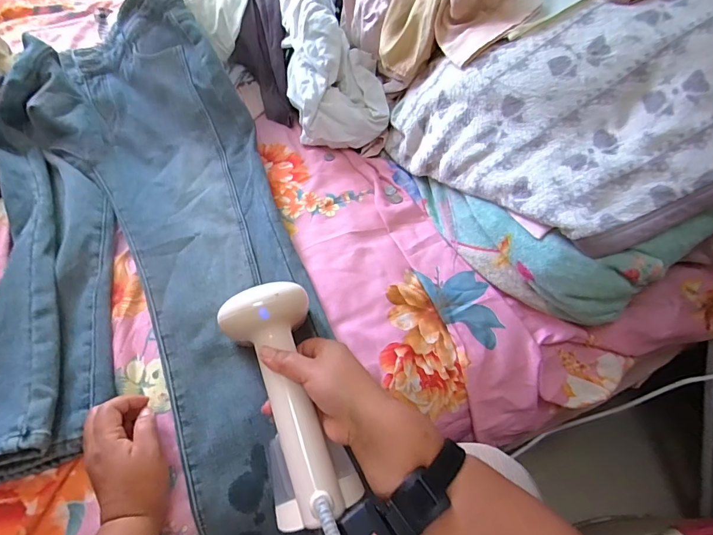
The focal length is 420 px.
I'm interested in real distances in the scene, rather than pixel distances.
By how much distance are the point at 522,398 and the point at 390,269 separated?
231mm

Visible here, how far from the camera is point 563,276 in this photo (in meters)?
0.461

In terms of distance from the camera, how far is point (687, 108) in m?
0.455

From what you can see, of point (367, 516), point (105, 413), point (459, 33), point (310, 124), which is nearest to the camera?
point (367, 516)

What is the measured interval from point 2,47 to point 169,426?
862 millimetres

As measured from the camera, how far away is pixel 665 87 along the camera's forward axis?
47.1 cm

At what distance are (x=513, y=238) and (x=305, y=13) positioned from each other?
0.496 m

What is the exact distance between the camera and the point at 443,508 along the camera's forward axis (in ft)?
1.131

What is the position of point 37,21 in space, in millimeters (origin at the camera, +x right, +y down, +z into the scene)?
(-758, -587, 991)

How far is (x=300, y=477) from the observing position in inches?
15.33

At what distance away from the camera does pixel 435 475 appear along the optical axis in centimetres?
35.3

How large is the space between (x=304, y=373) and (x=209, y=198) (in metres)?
0.375

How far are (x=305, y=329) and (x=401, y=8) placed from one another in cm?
50.6

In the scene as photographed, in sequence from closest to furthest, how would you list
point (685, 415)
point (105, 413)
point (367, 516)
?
1. point (367, 516)
2. point (105, 413)
3. point (685, 415)

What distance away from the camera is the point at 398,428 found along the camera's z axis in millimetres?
366

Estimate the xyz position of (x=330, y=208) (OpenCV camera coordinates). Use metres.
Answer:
(-0.040, -0.091, 0.644)

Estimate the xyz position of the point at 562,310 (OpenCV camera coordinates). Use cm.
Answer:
(24.1, 4.9, 49.8)

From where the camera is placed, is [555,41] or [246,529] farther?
[555,41]

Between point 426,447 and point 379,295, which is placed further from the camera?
point 379,295

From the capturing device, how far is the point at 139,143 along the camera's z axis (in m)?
0.723

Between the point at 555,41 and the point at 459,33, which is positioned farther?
the point at 459,33

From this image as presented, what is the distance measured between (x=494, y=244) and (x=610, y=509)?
0.942m

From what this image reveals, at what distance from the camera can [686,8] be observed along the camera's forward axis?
48.9 cm
